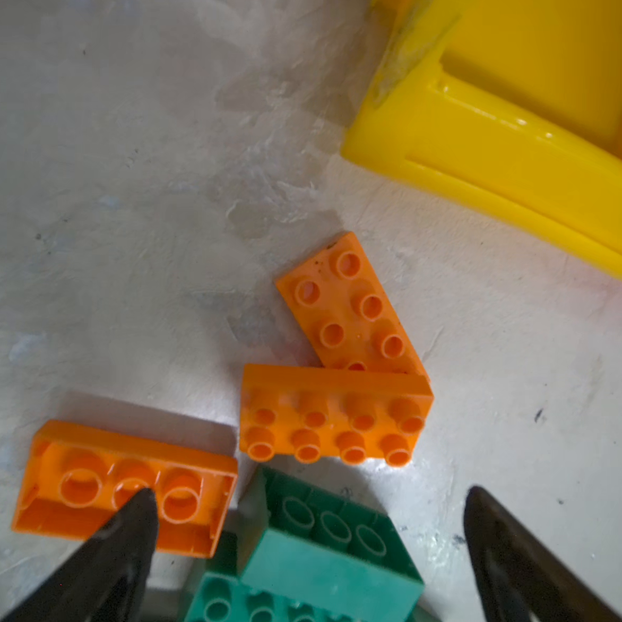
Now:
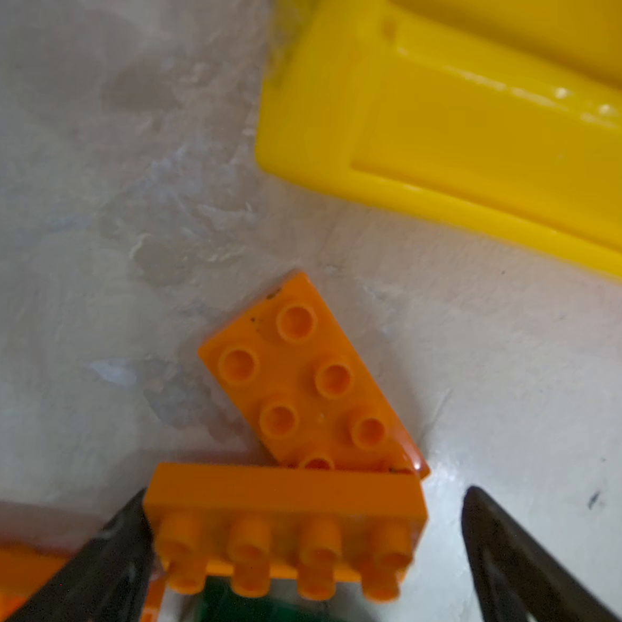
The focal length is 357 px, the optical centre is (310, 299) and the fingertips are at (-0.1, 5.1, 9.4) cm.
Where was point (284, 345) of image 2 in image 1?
[340, 280]
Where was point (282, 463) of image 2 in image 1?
[332, 366]
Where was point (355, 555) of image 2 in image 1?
[385, 421]
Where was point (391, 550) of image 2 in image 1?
[411, 417]
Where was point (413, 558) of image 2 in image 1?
[422, 426]
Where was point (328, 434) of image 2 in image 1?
[364, 347]
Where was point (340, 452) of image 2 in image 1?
[372, 360]
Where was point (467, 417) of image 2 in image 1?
[454, 348]
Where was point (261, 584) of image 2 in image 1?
[315, 450]
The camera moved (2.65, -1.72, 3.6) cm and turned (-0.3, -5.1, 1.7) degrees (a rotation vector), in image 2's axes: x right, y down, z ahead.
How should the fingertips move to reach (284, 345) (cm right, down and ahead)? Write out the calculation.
Same point in image 1: (340, 280)
Lens distortion: small
Without the rotation = (340, 280) rotated by (0.3, 5.1, -1.7) degrees = (372, 277)
Parallax in x = 372 - 284 = 88 px
Pixels from centre = 372 - 310 = 62 px
Depth = (focal length × move right - pixels from centre × move ahead) / parallax = (357 × 2.65 - 62 × 3.6) / 88 = (946.05 - 223.2) / 88 = 722.85 / 88 = 8.2 cm
Right of the camera = (x - centre x) × depth / focal length = (284 - 310) × 8.2 / 357 = -0.6 cm
Down from the camera = (y - centre y) × depth / focal length = (345 - 299) × 8.2 / 357 = 1.1 cm
Offset = (right, down, depth) - fingertips = (-0.6, 1.1, 8.2) - (-0.1, 5.1, 9.4) = (-0.5, -4.0, -1.2) cm
Is that point where the fingertips would close? no
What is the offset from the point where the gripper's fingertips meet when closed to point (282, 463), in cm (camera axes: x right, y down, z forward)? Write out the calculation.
Same point in image 1: (332, 366)
Lens distortion: small
Without the rotation = (332, 366) rotated by (0.3, 5.1, -1.7) degrees = (366, 364)
Parallax in y = 364 - 463 = -99 px
Pixels from centre = 364 - 299 = 65 px
Depth = (focal length × move down - pixels from centre × move ahead) / parallax = (357 × (-1.72) - 65 × 3.6) / (-99) = (-614.04 - 234) / (-99) = -848.04 / (-99) = 8.6 cm
Right of the camera ≈ -0.7 cm
Down from the camera ≈ 3.7 cm
Offset = (right, down, depth) - fingertips = (-0.7, 3.7, 8.6) - (-0.1, 5.1, 9.4) = (-0.6, -1.4, -0.8) cm
Is that point where the fingertips would close? maybe
